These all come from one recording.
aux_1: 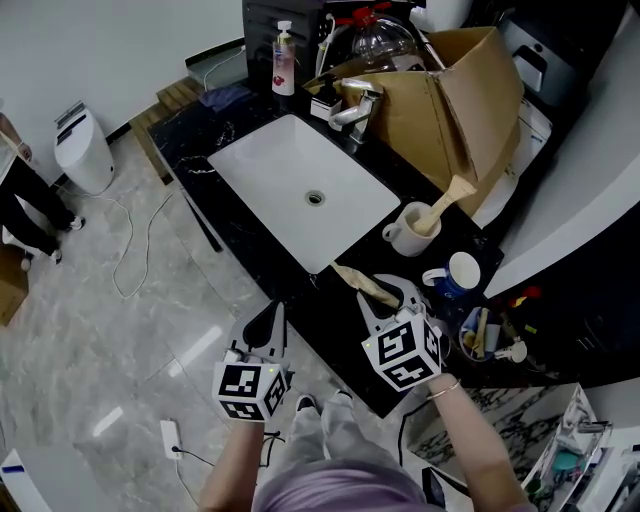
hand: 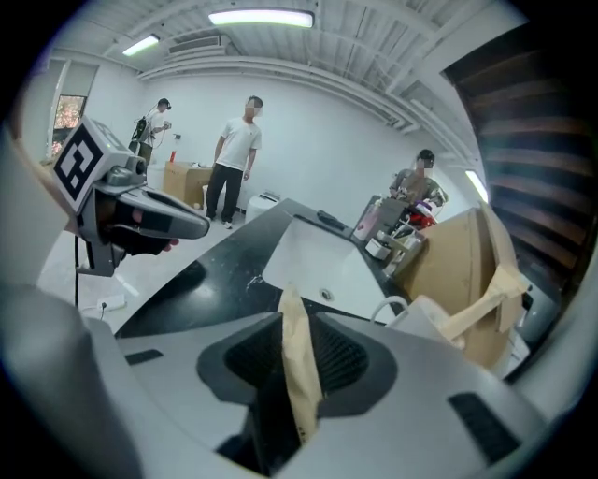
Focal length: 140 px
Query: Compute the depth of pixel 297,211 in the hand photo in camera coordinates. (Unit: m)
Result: 0.62m
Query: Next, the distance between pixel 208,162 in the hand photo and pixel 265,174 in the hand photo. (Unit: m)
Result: 1.11m
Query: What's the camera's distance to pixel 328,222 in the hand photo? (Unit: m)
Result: 0.71m
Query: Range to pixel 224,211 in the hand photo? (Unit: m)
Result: 1.85m
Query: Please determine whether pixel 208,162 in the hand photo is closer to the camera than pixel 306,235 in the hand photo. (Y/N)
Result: N
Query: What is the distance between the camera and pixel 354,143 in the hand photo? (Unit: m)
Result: 1.89m
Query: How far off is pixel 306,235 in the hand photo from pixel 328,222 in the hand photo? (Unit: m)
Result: 0.19m
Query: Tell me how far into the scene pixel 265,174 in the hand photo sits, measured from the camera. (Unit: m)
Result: 2.20m
